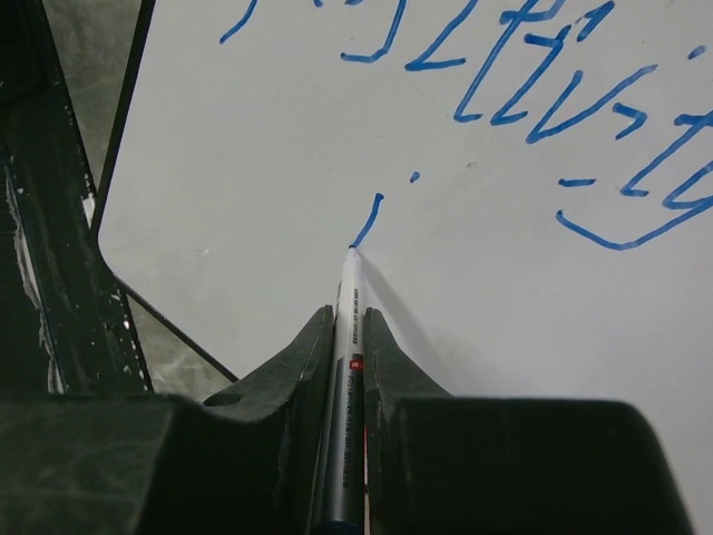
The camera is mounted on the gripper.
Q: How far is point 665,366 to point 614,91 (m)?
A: 0.102 m
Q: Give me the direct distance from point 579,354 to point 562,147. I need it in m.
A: 0.082 m
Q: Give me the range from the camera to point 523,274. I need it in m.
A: 0.170 m
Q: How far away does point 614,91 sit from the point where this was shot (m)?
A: 0.135 m
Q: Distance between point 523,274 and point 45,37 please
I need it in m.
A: 0.434 m
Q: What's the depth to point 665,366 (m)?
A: 0.163 m
